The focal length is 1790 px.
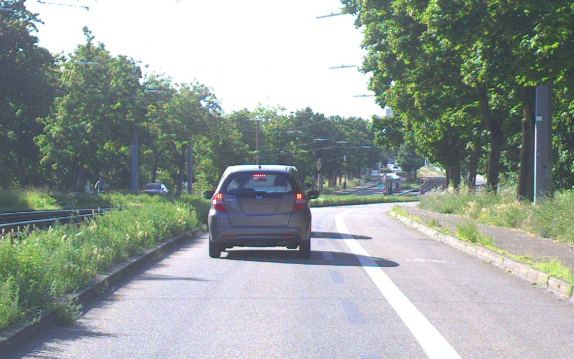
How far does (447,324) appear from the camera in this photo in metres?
16.9

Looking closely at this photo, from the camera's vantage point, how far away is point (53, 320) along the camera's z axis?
50.1ft

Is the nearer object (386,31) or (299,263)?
(299,263)

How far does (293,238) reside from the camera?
28072 mm

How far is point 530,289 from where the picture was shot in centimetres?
2272

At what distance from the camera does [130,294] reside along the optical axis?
2010 centimetres

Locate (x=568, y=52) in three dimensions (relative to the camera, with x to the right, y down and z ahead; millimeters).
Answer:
(5463, -2443, 34679)

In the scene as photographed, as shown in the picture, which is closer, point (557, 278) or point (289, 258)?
point (557, 278)

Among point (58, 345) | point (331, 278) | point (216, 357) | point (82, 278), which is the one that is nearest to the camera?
point (216, 357)

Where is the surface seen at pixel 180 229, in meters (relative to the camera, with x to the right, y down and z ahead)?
(-1.99, 0.93, 33.49)

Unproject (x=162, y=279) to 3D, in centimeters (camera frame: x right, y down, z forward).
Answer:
(-160, 128, 2305)

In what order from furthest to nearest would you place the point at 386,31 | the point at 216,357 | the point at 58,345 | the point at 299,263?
1. the point at 386,31
2. the point at 299,263
3. the point at 58,345
4. the point at 216,357

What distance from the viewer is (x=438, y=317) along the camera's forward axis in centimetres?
1773

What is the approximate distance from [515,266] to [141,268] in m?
6.90

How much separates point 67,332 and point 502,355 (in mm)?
4026

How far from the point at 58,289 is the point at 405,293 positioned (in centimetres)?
526

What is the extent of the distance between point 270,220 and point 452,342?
1307 cm

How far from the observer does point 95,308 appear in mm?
16753

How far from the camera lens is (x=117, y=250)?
76.1ft

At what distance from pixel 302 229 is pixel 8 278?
12238mm

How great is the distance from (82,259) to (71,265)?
0.60m

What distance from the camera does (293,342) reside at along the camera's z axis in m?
15.0

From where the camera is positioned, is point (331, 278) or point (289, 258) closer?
point (331, 278)
